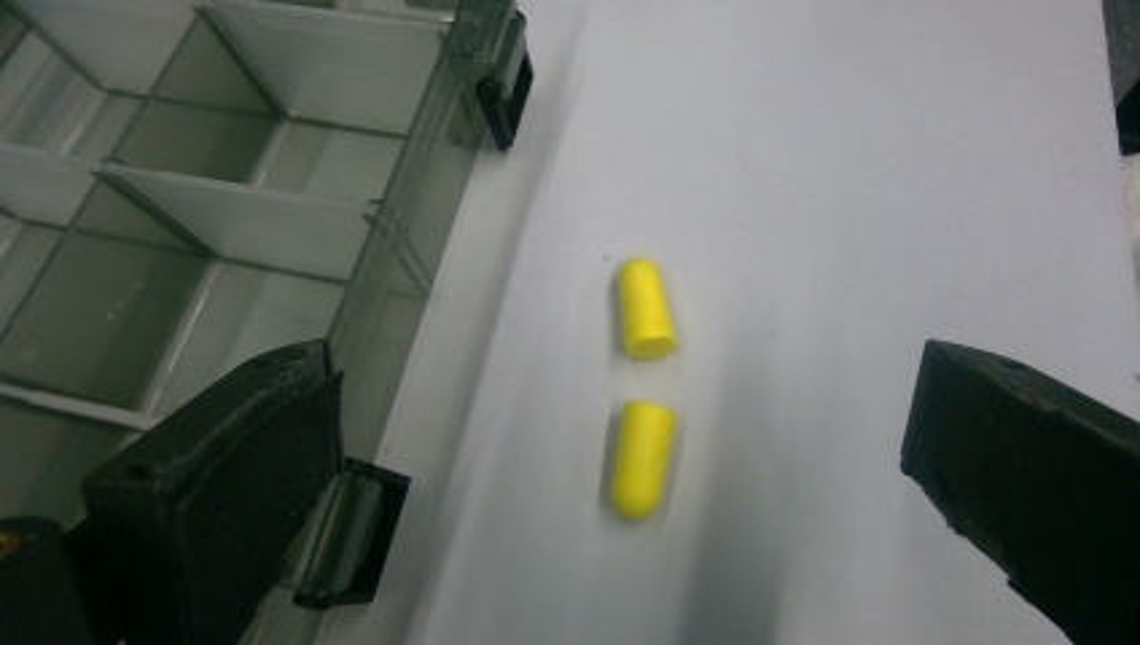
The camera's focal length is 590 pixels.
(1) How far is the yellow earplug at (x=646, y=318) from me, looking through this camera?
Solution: Maybe 137 millimeters.
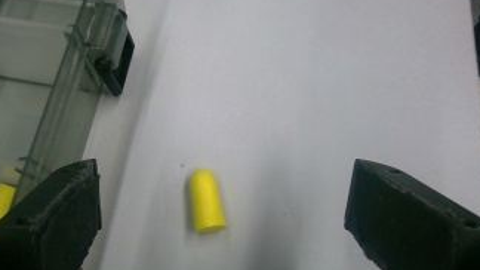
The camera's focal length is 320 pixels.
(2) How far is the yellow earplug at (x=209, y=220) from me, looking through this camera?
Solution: Maybe 120 millimeters.
